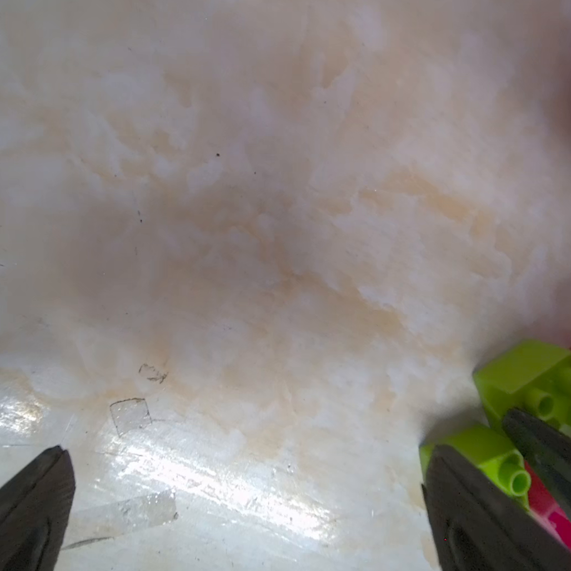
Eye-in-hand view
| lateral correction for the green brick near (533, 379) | right |
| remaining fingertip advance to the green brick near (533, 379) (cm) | 4.5 |
